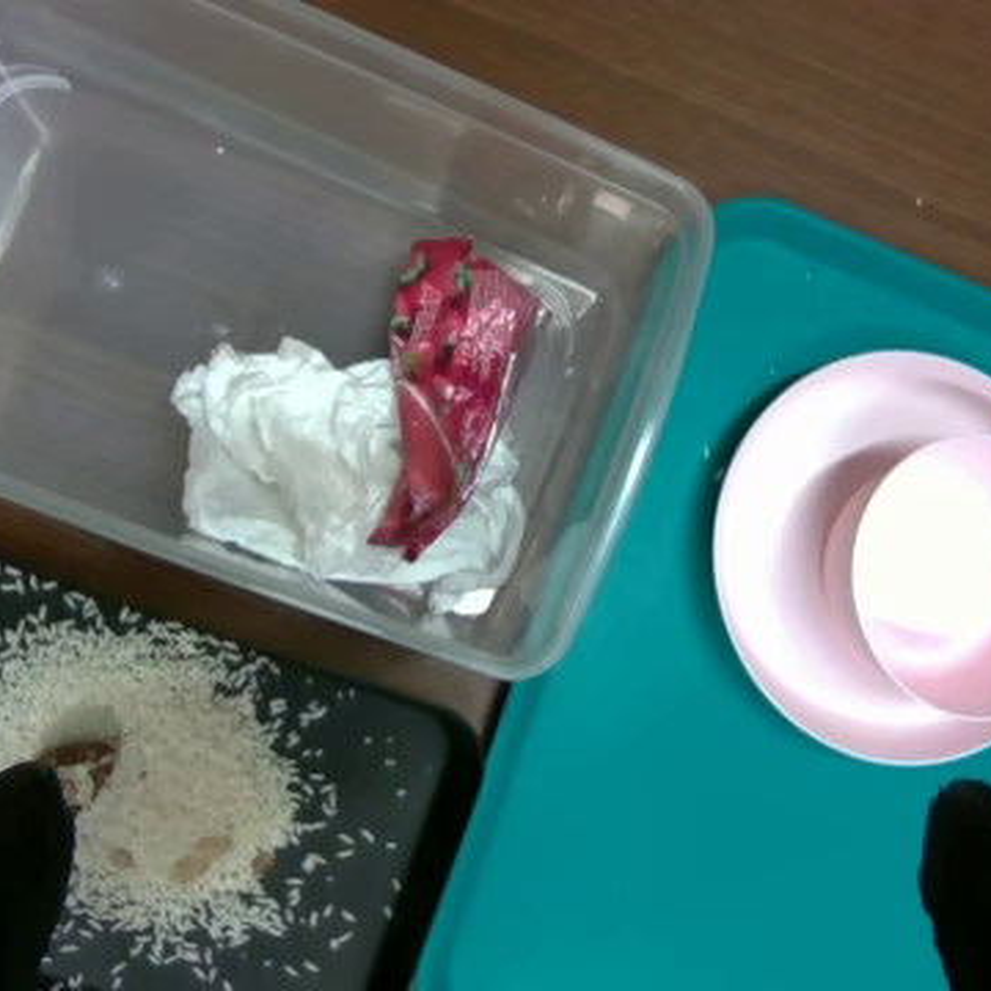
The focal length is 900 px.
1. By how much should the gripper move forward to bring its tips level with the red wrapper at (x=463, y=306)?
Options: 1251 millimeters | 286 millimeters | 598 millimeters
286 millimeters
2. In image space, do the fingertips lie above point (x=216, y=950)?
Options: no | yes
yes
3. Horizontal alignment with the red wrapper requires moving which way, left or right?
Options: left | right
left
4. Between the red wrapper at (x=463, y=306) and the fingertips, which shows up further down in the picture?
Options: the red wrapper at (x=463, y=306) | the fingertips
the fingertips
